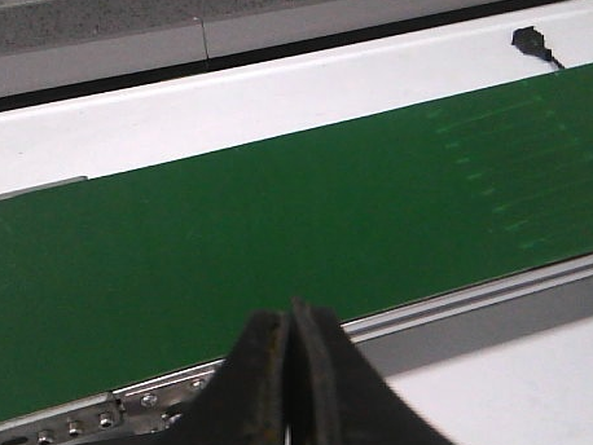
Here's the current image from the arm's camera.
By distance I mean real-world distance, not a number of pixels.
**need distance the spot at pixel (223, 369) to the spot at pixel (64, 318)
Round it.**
approx 28 centimetres

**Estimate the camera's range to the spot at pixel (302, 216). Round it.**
Depth: 38 centimetres.

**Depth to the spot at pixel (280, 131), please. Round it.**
53 centimetres.

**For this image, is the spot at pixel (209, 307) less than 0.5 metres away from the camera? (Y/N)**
Y

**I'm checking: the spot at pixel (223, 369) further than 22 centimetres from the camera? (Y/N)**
N

